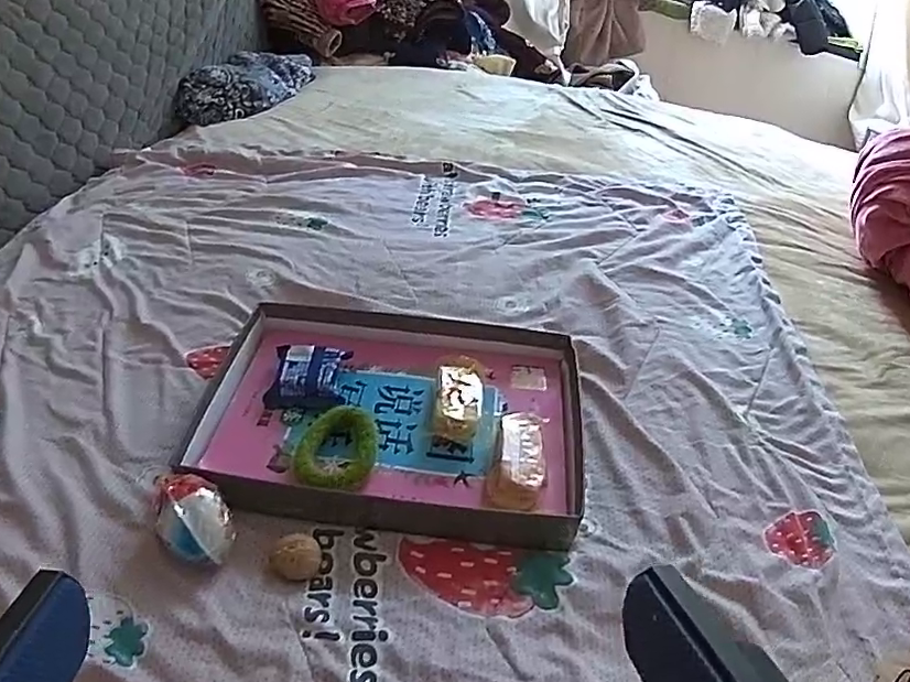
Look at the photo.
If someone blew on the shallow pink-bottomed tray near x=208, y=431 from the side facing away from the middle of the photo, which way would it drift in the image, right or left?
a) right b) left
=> a) right
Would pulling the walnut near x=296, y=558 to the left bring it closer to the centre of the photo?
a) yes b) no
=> b) no
